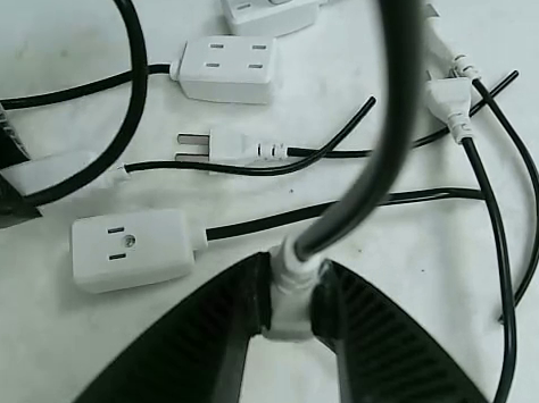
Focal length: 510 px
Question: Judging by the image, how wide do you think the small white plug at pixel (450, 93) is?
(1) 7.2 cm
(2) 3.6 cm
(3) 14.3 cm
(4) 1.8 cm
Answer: (4)

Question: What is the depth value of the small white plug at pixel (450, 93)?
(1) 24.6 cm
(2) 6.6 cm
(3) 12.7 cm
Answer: (1)

